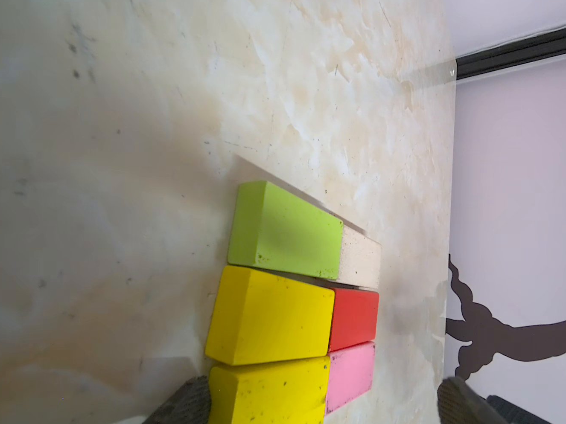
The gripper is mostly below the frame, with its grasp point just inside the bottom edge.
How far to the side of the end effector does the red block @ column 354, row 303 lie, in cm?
Right: 2.0 cm
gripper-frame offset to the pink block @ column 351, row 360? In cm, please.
Right: 1.8 cm, then down: 4.3 cm, then forward: 5.0 cm
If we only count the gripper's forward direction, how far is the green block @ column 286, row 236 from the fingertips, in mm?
Around 35 mm
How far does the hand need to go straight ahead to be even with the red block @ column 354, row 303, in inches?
Around 2.6 in
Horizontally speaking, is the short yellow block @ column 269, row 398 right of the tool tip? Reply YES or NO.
NO
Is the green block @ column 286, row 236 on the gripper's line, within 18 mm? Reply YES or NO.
NO
